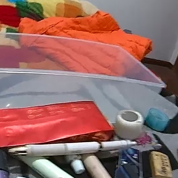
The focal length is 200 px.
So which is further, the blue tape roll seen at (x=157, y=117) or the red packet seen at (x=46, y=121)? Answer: The blue tape roll
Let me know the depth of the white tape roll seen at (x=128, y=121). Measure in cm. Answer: Roughly 25.0 cm
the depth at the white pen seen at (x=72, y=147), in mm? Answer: Roughly 186 mm
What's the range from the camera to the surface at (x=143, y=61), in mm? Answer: Roughly 2453 mm
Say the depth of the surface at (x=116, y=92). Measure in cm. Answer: Roughly 25.7 cm
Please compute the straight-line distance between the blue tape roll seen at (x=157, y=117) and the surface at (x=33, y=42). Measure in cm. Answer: Roughly 24.9 cm
